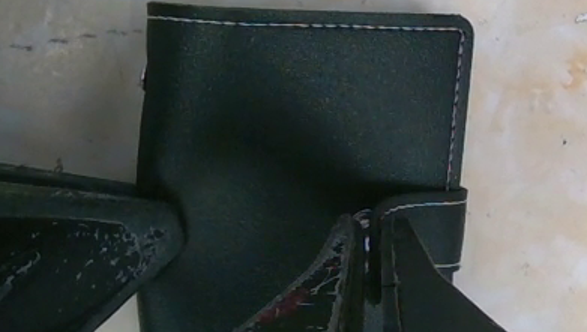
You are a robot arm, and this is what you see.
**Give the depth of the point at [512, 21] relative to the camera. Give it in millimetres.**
It's 170 mm away.

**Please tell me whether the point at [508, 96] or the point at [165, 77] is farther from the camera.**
That's the point at [508, 96].

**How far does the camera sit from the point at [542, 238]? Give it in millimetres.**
I'd say 189 mm.

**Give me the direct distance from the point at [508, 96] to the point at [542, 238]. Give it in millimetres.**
It comes to 46 mm.

